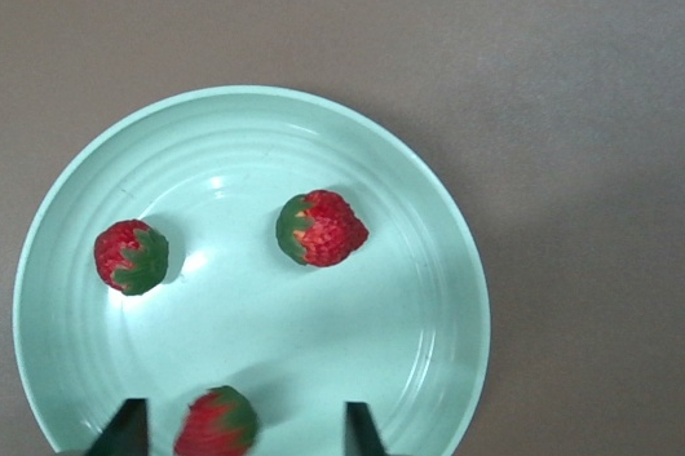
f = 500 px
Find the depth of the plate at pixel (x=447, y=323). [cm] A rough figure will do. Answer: 21
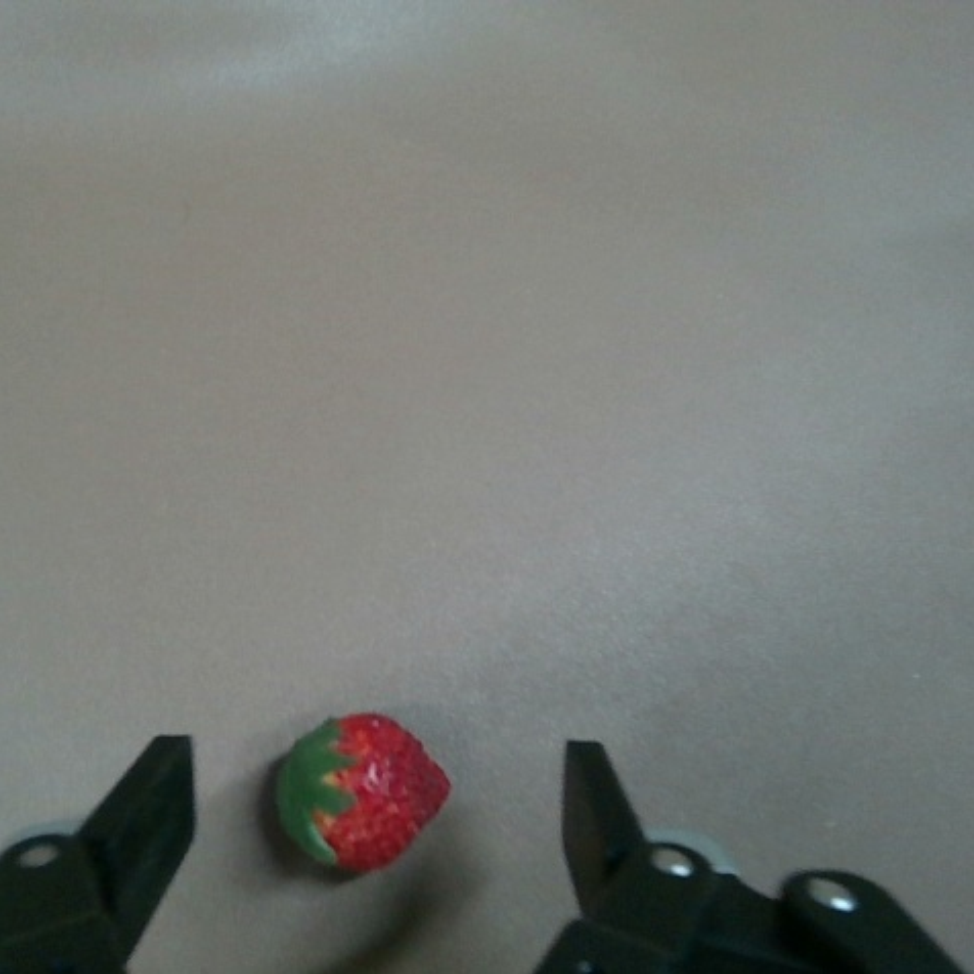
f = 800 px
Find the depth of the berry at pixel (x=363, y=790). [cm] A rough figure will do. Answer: 16
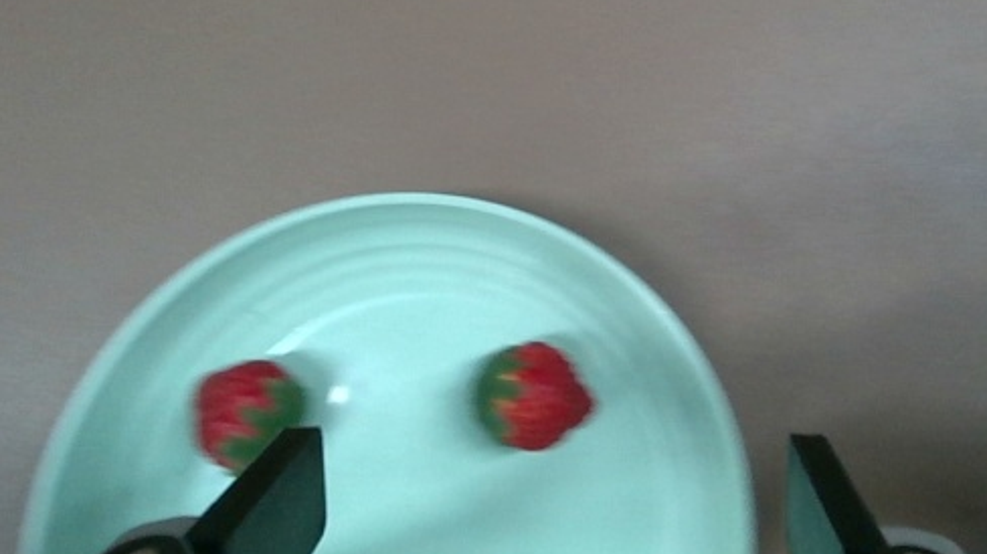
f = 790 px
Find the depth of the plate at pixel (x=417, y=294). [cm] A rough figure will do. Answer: 25
